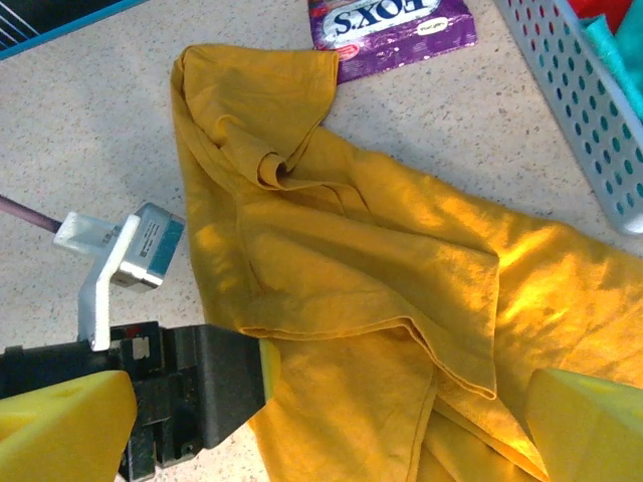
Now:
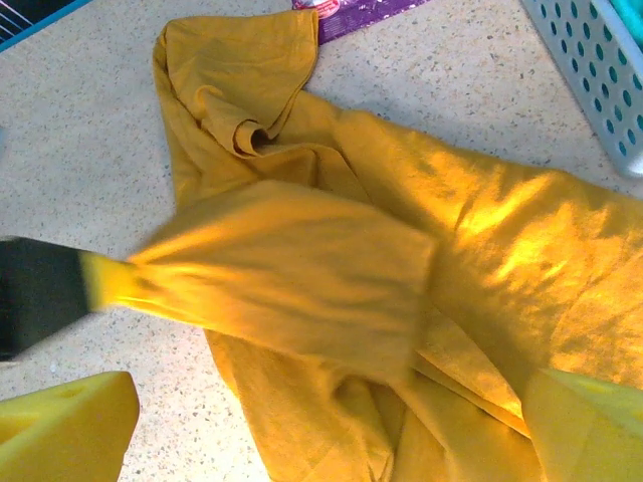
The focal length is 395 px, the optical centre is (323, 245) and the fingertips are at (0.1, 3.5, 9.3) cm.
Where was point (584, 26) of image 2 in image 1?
[590, 98]
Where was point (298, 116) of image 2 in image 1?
[315, 151]
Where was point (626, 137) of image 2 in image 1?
[624, 199]
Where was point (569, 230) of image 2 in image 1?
[571, 280]
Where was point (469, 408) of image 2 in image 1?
[479, 445]
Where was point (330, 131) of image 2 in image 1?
[346, 168]
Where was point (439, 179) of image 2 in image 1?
[451, 223]
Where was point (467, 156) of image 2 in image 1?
[478, 203]
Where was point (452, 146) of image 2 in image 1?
[462, 192]
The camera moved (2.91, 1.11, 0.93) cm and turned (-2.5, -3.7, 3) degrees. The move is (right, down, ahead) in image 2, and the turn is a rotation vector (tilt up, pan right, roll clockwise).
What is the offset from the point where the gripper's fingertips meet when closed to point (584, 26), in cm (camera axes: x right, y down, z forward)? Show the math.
Same point in image 1: (590, 98)
Lens distortion: small
Corrected for the turn = (590, 98) rotated by (2.5, 3.7, -3) degrees = (625, 55)
Shift in x = 625 - 584 = 41 px
Pixels from centre = 625 - 323 = 302 px
Depth = (focal length * move right - pixels from centre * move ahead) / shift = (395 * 2.91 - 302 * 0.93) / 41 = (1149.45 - 280.86) / 41 = 868.59 / 41 = 21.2 cm
Right of the camera ≈ 14.2 cm
Down from the camera ≈ -11.9 cm
Offset = (right, down, depth) - fingertips = (14.2, -11.9, 21.2) - (0.1, 3.5, 9.3) = (14.1, -15.4, 11.9) cm
Would the fingertips close on that exact spot? no
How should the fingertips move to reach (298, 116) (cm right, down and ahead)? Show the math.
Same point in image 1: (315, 151)
Lens distortion: small
Corrected for the turn = (315, 151) rotated by (2.5, 3.7, -3) degrees = (335, 132)
Shift in x = 335 - 298 = 37 px
Pixels from centre = 335 - 323 = 12 px
Depth = (focal length * move right - pixels from centre * move ahead) / shift = (395 * 2.91 - 12 * 0.93) / 37 = (1149.45 - 11.16) / 37 = 1138.29 / 37 = 30.8 cm
Right of the camera = (x - centre x) * depth / focal length = (298 - 323) * 30.8 / 395 = -1.9 cm
Down from the camera = (y - centre y) * depth / focal length = (116 - 245) * 30.8 / 395 = -10.1 cm
Offset = (right, down, depth) - fingertips = (-1.9, -10.1, 30.8) - (0.1, 3.5, 9.3) = (-2.0, -13.6, 21.5) cm
Would the fingertips close on that exact spot? no
